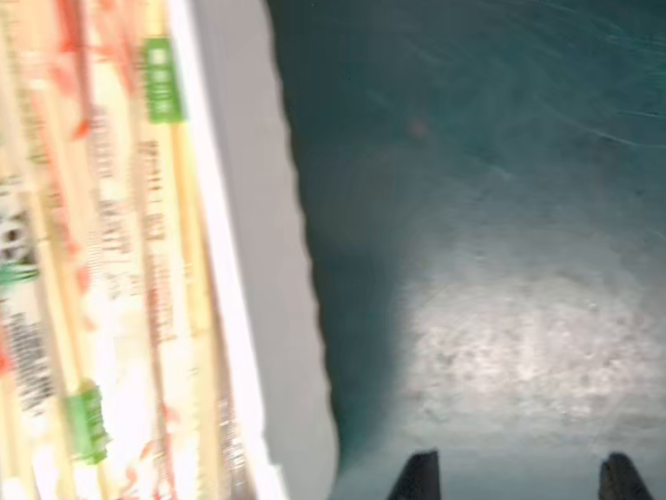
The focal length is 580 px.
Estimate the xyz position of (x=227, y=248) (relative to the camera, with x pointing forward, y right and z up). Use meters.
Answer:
(0.170, -0.025, 0.001)

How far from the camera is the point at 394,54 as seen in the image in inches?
7.87

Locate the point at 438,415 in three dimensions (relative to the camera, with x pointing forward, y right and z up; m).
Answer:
(0.230, 0.042, -0.058)

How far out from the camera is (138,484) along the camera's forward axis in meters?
0.26

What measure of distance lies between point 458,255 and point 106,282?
0.12 meters

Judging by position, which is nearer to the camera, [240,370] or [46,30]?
[240,370]

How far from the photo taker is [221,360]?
0.780 feet

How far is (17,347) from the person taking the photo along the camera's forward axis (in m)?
0.25

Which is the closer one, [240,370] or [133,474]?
[240,370]

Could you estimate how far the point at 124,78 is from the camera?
216mm

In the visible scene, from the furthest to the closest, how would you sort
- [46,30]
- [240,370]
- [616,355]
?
[46,30], [616,355], [240,370]

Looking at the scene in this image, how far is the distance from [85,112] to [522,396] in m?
0.18

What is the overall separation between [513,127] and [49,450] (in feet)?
0.66

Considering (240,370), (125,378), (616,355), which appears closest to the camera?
(240,370)

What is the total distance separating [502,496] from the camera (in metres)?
0.23

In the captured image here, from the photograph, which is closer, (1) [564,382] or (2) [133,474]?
(1) [564,382]

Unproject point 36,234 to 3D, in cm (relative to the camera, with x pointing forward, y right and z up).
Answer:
(24.4, -9.8, 0.7)

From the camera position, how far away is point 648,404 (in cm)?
19.9

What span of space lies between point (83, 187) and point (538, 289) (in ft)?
0.53

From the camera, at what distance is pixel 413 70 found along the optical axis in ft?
0.65

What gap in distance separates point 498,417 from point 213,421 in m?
0.10

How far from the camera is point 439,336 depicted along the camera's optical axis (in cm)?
22.1

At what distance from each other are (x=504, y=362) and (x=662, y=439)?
0.07m
